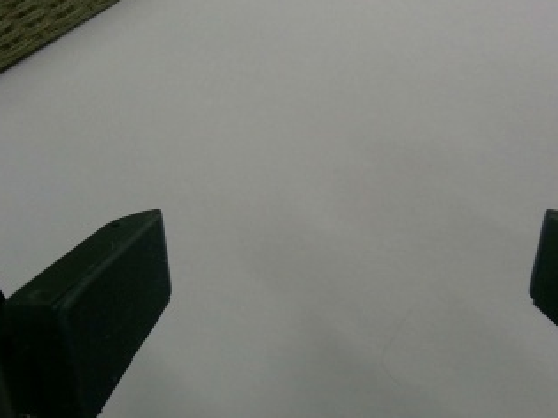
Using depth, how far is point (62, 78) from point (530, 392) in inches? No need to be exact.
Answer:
Just about 16 inches.
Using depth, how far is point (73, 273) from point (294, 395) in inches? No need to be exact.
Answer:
Just about 5 inches.
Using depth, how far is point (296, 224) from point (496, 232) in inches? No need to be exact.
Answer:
Just about 4 inches.
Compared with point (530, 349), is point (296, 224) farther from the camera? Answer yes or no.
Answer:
Yes
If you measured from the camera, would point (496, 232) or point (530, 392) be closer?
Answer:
That's point (530, 392).
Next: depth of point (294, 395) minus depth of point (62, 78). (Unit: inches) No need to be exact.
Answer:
Just about -7 inches.
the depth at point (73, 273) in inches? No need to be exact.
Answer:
Its depth is about 3 inches.
